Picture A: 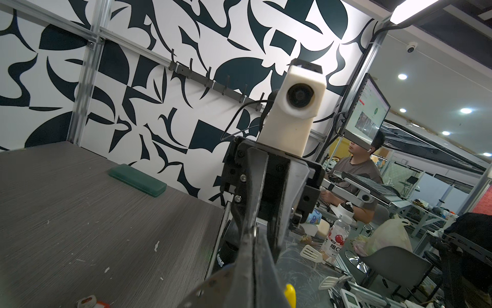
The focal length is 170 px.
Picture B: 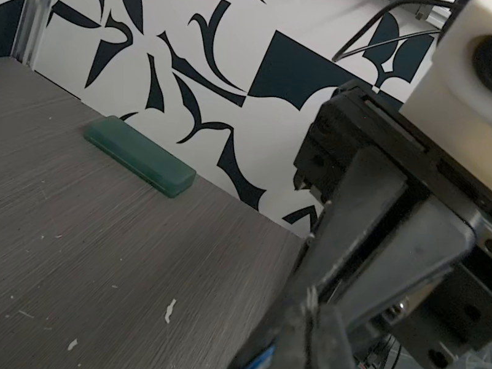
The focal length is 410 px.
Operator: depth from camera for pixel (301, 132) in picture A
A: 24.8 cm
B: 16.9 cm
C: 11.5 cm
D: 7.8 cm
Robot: B
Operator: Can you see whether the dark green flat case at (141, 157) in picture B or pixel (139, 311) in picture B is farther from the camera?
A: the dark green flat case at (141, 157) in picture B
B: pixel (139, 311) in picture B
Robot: A
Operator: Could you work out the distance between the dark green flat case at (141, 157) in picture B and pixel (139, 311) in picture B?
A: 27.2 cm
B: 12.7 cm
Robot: A
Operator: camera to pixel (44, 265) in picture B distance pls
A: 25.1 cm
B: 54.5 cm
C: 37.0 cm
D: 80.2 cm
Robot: B
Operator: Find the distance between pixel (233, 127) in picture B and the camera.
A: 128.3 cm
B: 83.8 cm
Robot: B
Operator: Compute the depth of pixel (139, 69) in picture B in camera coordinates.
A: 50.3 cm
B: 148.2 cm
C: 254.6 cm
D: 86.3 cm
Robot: D
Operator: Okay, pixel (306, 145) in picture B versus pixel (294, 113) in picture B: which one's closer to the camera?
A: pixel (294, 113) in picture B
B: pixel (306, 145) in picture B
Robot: B
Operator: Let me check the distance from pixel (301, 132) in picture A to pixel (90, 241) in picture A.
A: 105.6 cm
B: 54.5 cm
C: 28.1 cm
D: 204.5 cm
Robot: B
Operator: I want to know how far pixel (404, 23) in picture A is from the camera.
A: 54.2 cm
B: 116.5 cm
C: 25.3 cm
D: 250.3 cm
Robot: A
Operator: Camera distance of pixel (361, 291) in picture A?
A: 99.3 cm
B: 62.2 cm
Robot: B
